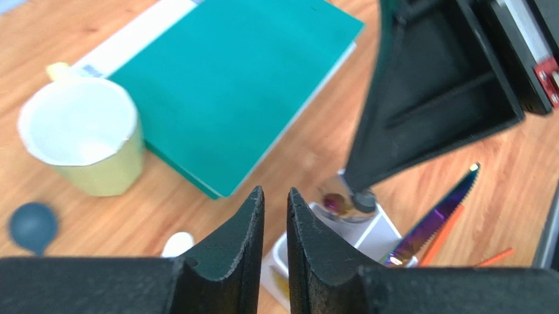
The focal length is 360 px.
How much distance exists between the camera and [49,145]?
0.947 feet

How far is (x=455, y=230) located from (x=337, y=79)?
24.8 centimetres

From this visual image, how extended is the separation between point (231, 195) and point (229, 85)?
0.443 ft

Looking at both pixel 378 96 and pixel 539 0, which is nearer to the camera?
pixel 539 0

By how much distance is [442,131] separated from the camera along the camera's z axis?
16.3 cm

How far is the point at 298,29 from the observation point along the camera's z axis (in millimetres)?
482

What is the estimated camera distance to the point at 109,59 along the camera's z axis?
16.45 inches

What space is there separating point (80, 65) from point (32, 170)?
0.427 feet

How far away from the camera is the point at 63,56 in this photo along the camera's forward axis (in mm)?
424

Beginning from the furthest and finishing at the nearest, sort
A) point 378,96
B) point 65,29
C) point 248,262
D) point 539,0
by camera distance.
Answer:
1. point 65,29
2. point 378,96
3. point 539,0
4. point 248,262

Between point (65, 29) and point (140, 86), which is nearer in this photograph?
point (140, 86)

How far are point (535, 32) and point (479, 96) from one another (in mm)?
34

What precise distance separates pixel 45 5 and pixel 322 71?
36.8 centimetres

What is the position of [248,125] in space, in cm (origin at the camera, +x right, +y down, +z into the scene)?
(-3.6, -3.6, 41.2)

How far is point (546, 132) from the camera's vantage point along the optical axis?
1.758 ft

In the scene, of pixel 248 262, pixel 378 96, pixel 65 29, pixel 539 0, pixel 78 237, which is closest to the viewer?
pixel 248 262

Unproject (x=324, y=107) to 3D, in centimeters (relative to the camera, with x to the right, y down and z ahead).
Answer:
(6.0, -6.6, 47.2)

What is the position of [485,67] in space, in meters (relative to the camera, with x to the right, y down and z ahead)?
(0.083, -0.036, 0.143)

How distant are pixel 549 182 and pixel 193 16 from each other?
541 mm

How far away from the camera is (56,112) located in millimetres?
301

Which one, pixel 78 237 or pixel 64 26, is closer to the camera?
pixel 78 237

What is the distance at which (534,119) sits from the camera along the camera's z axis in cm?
54.1

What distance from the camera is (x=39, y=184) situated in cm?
36.0
